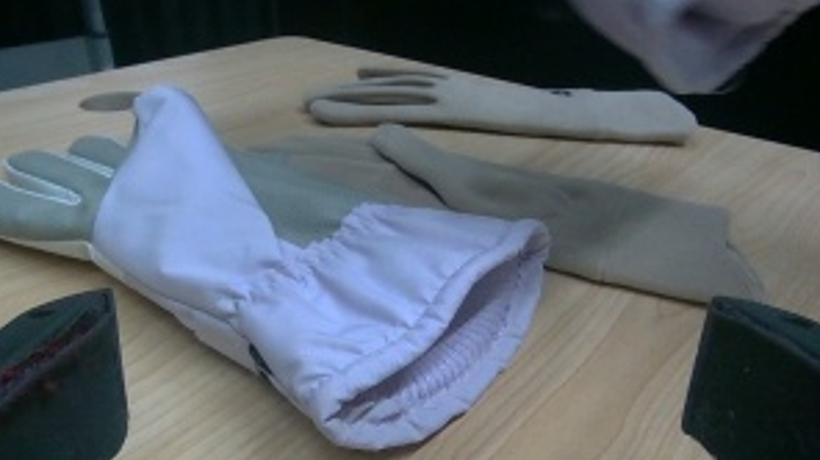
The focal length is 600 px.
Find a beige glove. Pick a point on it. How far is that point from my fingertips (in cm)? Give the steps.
Where the fingertips would meet: pixel (400, 337), depth ≈ 11.4 cm
Beige glove: pixel (644, 242), depth ≈ 26.9 cm
Forward = object depth - fingertip depth = 26.9 - 11.4 = 15.5 cm
Right of the fingertips ≈ 12.3 cm
Down from the fingertips ≈ -3.2 cm
Straight-line distance = sqrt(forward^2 + right^2 + down^2) = sqrt(15.5^2 + 12.3^2 + (-3.2)^2) = 20.0 cm
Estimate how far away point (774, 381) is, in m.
0.076
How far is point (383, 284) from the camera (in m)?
0.181
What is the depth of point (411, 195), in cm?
29.1
